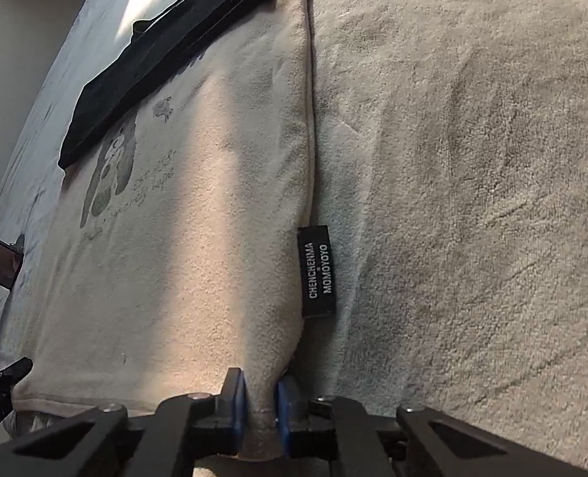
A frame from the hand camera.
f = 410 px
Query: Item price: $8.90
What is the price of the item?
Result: $8.90
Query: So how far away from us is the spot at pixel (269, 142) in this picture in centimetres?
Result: 19.9
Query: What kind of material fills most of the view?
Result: Soft beige fabric
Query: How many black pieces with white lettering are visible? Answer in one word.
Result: One
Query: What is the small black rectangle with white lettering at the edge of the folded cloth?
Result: A brand label
